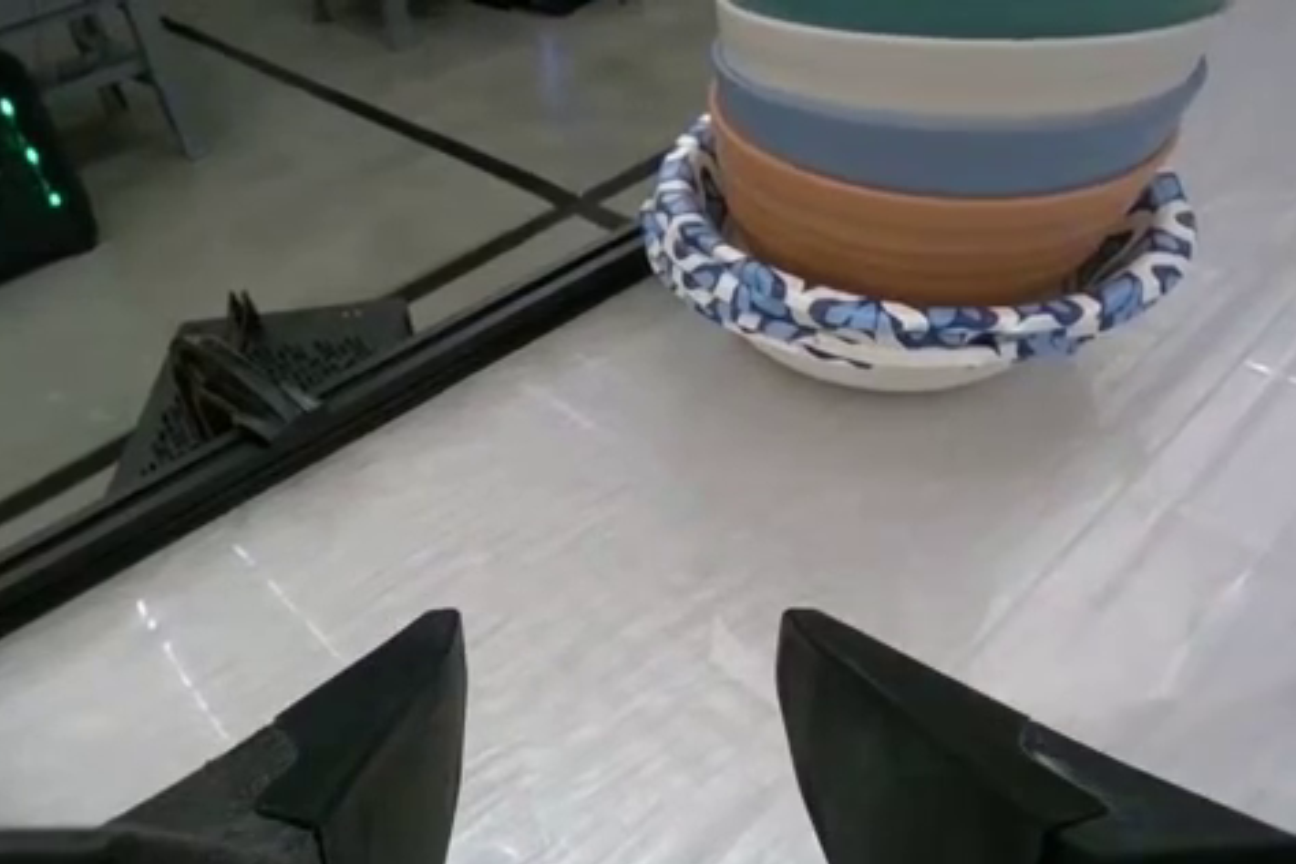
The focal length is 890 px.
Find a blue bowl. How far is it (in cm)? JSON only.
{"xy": [952, 159], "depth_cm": 24.5}
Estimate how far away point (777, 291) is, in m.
0.277
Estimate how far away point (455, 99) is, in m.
2.361
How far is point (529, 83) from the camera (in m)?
2.383
